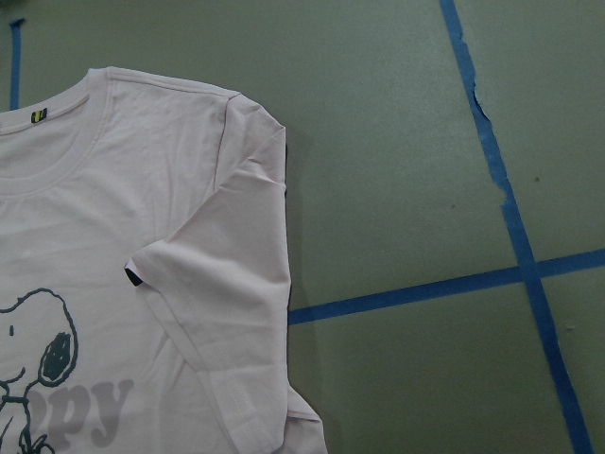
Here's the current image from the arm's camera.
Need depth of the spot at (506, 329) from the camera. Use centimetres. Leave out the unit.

26.9

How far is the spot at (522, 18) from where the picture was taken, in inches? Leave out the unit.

12.4

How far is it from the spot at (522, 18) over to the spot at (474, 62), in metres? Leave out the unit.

0.048

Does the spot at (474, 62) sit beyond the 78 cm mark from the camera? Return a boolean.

false

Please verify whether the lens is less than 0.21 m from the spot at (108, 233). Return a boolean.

false

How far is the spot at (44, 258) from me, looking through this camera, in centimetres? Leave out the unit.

36.7

